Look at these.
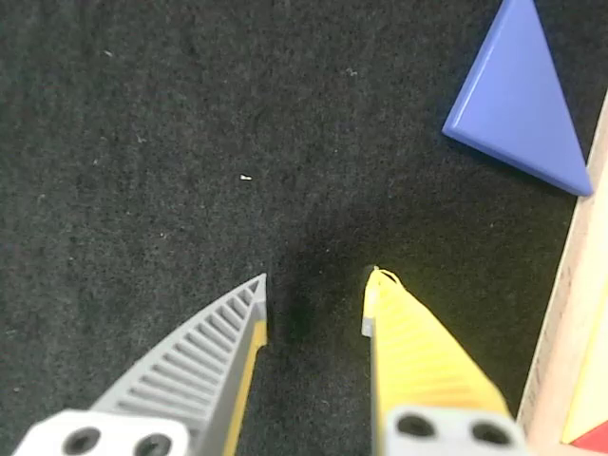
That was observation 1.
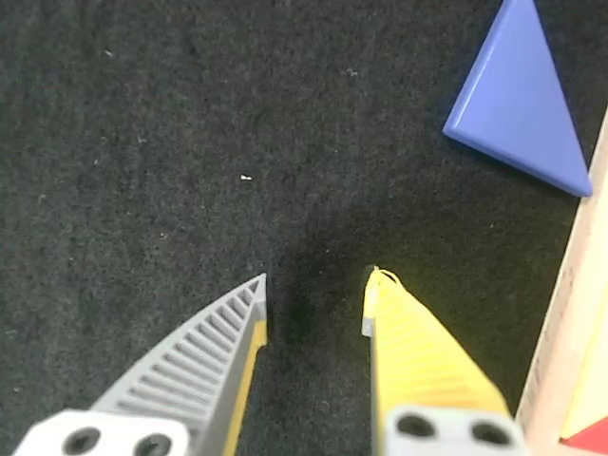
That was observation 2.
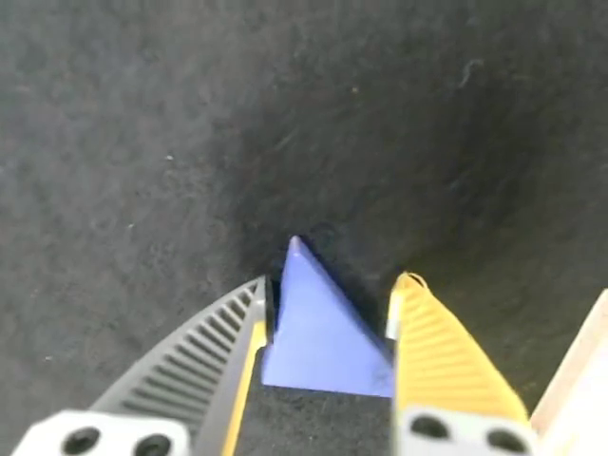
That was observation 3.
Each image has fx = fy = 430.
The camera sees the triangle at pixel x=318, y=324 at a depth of 11.2 centimeters.
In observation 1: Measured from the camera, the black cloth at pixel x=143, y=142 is 13.3 centimeters away.
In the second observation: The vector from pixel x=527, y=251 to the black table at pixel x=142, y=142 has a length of 12.4 centimeters.
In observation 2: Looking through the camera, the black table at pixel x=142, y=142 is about 13.3 centimeters away.
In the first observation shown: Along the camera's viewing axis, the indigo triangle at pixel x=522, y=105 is 12.8 centimeters out.
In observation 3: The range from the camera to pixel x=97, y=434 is 7.1 centimeters.
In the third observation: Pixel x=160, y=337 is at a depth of 11.1 centimeters.
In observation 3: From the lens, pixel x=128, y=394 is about 8.2 centimeters away.
